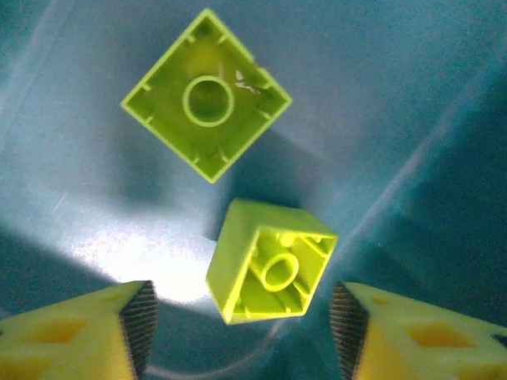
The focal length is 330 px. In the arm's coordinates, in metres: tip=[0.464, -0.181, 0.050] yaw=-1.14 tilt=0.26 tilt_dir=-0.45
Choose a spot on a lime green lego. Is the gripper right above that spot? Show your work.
Lime green lego: at (207, 100)
Going straight down, the gripper lands at: (240, 286)
Gap right in the image ~ -0.006 m
Gap up in the image ~ 0.053 m
Image right, in the arm's axes = (cos(yaw), sin(yaw)) = (cos(-1.14), sin(-1.14)) = (0.418, -0.909)
Image up, in the arm's axes = (-sin(yaw), cos(yaw)) = (0.909, 0.418)
Move = gap right * image right + gap up * image up = -0.006 * (0.418, -0.909) + 0.053 * (0.909, 0.418) = (0.046, 0.028) m
New position = tip + move = (0.464, -0.181) + (0.046, 0.028) = (0.510, -0.153) m
Distance to move = sqrt(0.046**2 + 0.028**2) = 0.054 m
Lined up (within 0.02 m)? 0.054 >= 0.02, so no
